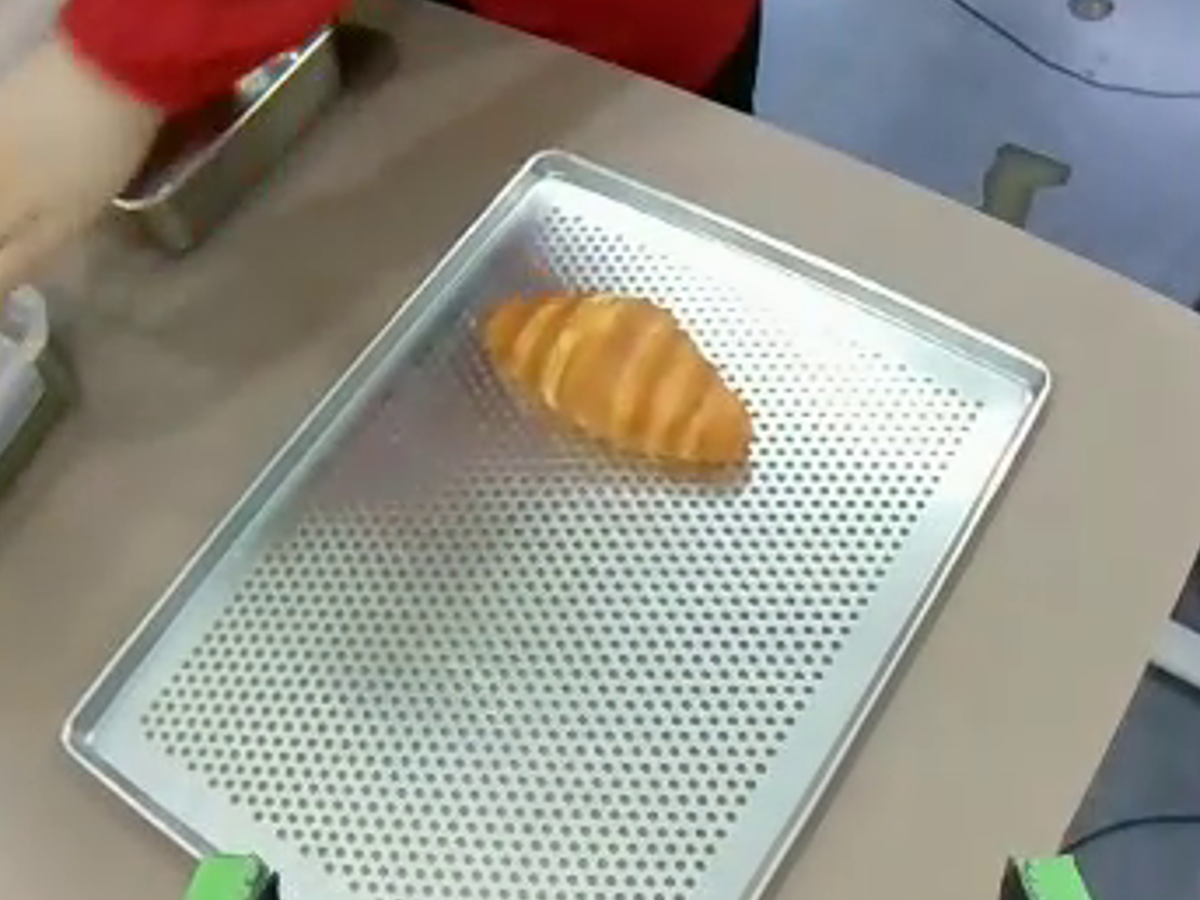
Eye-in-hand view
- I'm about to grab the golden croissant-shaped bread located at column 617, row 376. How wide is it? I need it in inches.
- 2.8in
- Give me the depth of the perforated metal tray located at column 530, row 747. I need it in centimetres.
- 53.9cm
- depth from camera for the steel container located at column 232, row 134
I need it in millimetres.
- 655mm
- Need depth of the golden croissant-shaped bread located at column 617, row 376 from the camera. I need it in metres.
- 0.574m
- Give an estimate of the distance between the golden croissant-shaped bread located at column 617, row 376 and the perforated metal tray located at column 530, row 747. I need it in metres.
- 0.171m
